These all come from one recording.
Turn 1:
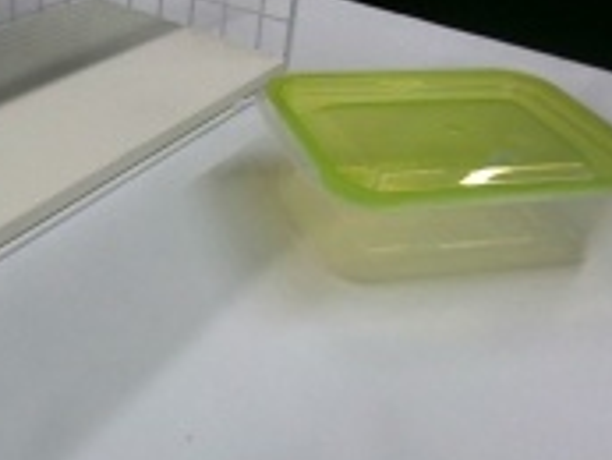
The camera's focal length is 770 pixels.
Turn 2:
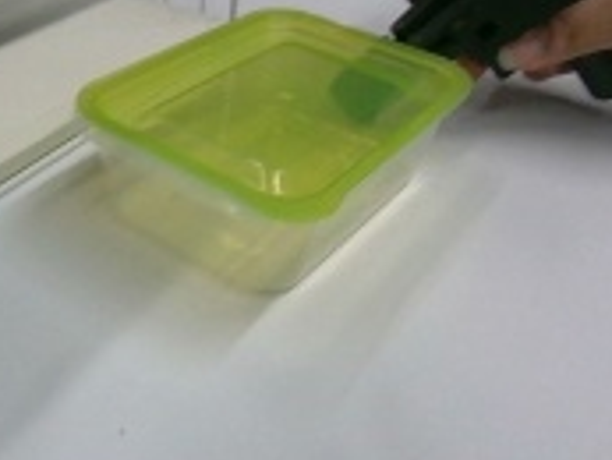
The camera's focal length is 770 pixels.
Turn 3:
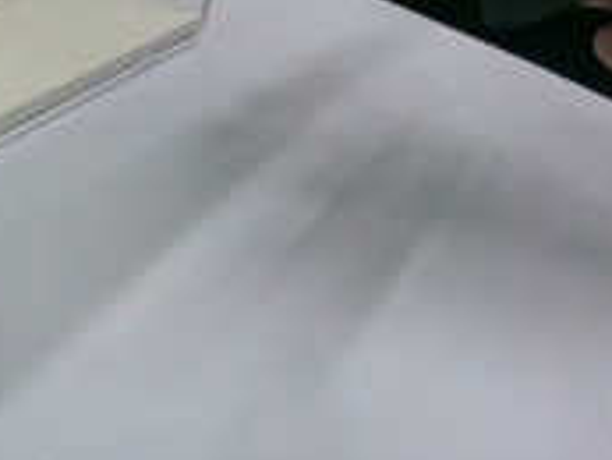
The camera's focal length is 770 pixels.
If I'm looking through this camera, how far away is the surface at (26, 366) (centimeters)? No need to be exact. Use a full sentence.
From the viewpoint of this photo, the surface at (26, 366) is 23 cm away.
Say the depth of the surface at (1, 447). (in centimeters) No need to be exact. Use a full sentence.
The surface at (1, 447) lies at roughly 20 cm from the camera.
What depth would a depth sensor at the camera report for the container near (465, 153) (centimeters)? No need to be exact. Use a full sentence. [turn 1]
The z-distance from the camera to the container near (465, 153) is 34 cm.
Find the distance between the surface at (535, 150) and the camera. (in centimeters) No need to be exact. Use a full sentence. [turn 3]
The image puts the surface at (535, 150) at a depth of 44 cm.
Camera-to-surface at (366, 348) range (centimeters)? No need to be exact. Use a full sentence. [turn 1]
The camera sees the surface at (366, 348) at a depth of 29 cm.
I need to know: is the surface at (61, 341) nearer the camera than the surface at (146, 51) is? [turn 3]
yes
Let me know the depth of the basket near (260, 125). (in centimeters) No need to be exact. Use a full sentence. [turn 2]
The estimated depth of the basket near (260, 125) from the camera is 36 cm.
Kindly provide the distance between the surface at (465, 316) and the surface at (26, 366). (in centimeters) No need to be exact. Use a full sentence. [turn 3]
The distance separating the surface at (465, 316) and the surface at (26, 366) is roughly 17 cm.
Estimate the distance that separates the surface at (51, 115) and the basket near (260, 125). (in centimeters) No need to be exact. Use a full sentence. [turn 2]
Going straight from the surface at (51, 115) to the basket near (260, 125) covers 10 cm.
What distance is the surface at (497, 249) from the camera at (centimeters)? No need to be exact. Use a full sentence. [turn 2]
The distance from the camera to the surface at (497, 249) comes out to 33 cm.
